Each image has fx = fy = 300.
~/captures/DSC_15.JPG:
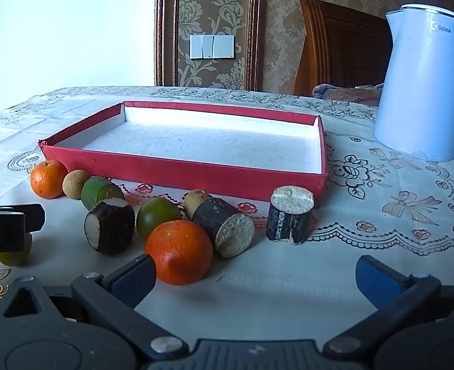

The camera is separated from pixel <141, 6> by 902 millimeters.
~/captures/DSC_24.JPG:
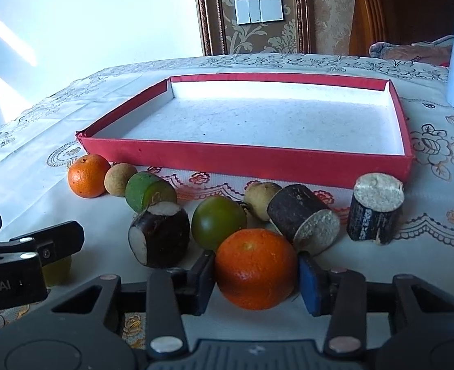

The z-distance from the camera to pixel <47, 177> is 311 millimeters.
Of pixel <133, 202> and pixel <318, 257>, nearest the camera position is pixel <318, 257>.
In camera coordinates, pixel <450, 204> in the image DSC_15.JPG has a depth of 263 millimeters.
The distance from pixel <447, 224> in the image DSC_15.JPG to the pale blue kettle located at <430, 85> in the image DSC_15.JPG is 230 millimeters.
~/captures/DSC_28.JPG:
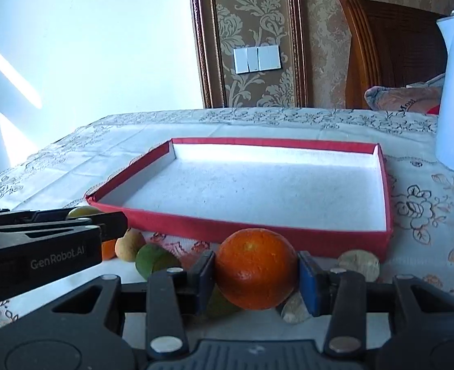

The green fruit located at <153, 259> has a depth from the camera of 239 millimeters.
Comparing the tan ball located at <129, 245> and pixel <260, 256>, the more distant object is the tan ball located at <129, 245>.
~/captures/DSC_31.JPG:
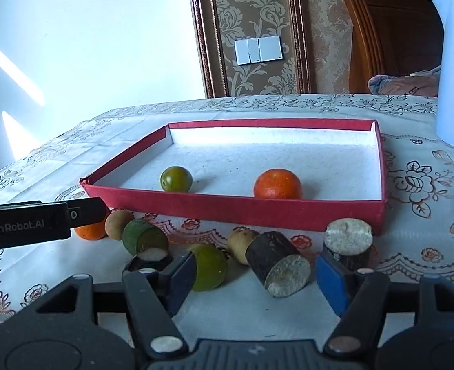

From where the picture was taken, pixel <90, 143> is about 603 millimeters away.
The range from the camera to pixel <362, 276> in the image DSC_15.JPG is 115 millimeters.
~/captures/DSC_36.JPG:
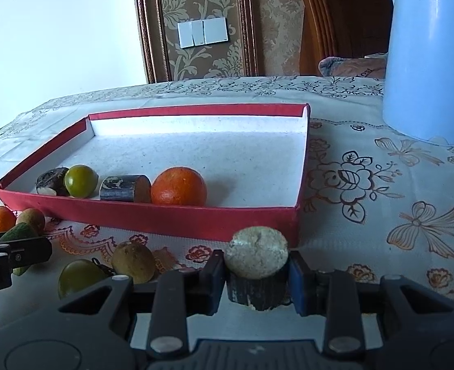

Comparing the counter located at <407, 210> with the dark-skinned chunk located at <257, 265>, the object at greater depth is the counter.
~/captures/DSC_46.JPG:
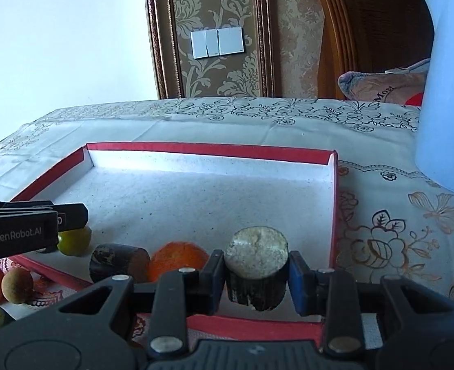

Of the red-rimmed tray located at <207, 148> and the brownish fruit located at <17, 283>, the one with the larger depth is the red-rimmed tray.
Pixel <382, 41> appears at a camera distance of 1066 millimeters.
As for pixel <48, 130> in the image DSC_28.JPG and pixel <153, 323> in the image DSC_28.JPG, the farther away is pixel <48, 130> in the image DSC_28.JPG.
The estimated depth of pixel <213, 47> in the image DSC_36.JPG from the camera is 999 millimeters.
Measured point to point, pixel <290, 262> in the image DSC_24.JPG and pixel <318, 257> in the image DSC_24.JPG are 56 millimeters apart.
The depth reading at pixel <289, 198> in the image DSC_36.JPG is 241 millimeters.
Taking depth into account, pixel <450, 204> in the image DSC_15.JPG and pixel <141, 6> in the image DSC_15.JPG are 1059 millimeters apart.
